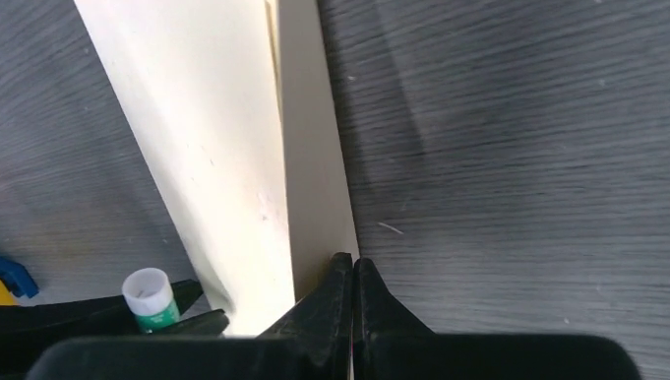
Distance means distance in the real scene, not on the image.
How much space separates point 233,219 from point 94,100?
0.087 metres

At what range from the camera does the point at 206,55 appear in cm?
14.5

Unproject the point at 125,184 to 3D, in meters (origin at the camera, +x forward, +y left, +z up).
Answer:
(0.231, 0.110, 0.003)

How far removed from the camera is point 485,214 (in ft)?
0.447

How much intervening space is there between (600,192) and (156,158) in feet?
0.590

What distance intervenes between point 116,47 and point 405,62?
121mm

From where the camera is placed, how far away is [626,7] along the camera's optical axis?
93 mm

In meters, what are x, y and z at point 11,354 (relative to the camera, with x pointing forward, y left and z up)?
(0.183, 0.136, -0.070)

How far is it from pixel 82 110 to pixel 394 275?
0.553 ft

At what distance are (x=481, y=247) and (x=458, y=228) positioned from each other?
0.034ft

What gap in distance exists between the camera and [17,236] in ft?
1.141

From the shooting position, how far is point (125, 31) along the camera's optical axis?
169mm

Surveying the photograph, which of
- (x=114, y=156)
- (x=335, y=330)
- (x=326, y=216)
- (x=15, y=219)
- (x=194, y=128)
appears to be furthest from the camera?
(x=15, y=219)

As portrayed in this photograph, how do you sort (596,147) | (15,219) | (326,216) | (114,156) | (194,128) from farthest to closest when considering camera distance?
1. (15,219)
2. (114,156)
3. (194,128)
4. (326,216)
5. (596,147)

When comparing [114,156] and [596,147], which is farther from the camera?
[114,156]

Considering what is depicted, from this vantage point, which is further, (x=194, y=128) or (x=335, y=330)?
(x=194, y=128)

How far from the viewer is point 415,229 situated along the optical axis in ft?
0.503

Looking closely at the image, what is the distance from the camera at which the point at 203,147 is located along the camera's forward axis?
171 mm

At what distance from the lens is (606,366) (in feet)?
0.101

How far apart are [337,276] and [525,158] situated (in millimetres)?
64

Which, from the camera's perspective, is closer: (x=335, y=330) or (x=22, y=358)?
(x=335, y=330)

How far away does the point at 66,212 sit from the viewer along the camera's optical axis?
0.925 feet

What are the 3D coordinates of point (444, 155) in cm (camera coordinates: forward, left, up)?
(13.3, -3.5, 1.1)
